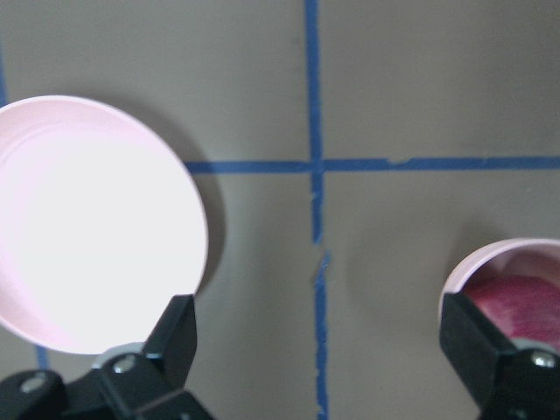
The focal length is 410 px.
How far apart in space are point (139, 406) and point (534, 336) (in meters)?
0.252

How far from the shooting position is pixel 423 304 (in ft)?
1.077

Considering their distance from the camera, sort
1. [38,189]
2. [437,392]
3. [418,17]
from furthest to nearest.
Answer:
1. [437,392]
2. [38,189]
3. [418,17]

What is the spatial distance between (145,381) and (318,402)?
0.286 m

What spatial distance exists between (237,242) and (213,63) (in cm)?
13.7

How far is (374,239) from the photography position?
0.321 meters

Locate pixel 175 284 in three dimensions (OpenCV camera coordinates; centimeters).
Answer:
(-8.7, 5.9, 31.7)

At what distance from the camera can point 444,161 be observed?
0.309 m

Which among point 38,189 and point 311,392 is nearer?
point 38,189

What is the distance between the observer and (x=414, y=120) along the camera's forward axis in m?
0.305

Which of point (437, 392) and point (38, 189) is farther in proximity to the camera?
point (437, 392)

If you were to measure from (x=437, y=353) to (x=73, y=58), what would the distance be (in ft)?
1.205

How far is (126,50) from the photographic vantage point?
30.4 cm

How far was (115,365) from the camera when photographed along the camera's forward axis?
0.336 ft

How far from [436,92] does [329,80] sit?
0.259ft

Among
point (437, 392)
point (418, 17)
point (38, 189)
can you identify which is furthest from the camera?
point (437, 392)

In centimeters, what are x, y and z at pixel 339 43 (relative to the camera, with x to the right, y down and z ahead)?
(3.8, -12.0, 29.8)

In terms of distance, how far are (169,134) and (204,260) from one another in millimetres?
100

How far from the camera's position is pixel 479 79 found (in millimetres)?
298

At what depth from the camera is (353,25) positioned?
0.968ft

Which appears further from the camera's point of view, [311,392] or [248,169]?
[311,392]

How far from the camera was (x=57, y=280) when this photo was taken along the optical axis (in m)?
0.329

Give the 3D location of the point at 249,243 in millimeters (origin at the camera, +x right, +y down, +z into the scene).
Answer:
(-30, 28, 325)
